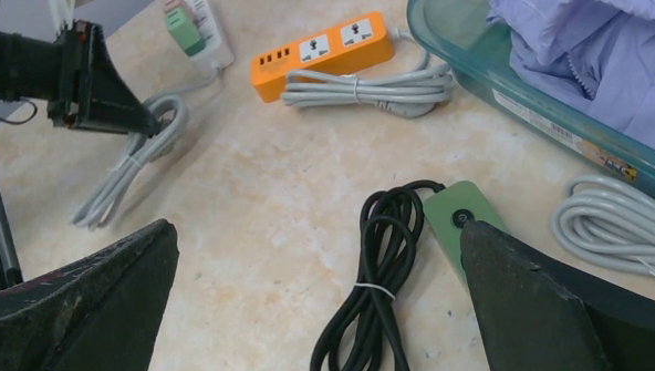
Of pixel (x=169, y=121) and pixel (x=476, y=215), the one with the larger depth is pixel (x=169, y=121).
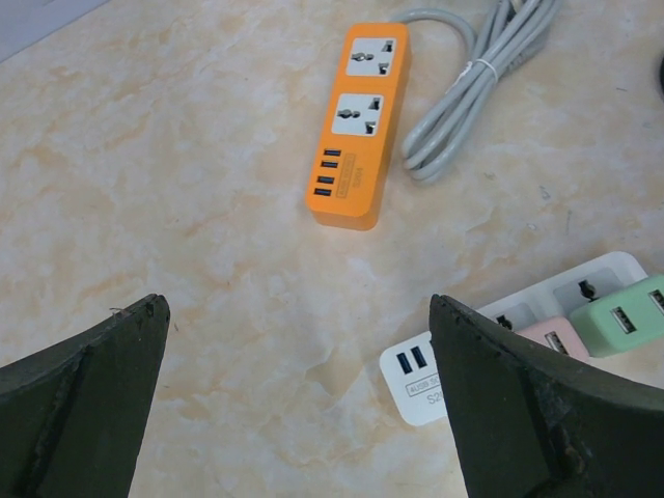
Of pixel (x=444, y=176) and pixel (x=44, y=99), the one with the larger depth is pixel (x=44, y=99).
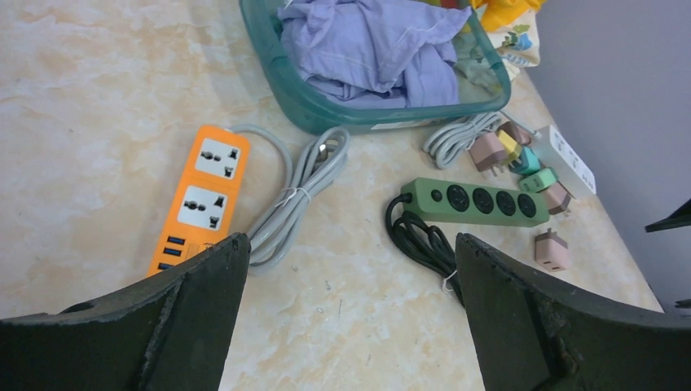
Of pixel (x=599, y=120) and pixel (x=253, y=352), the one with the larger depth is pixel (x=599, y=120).
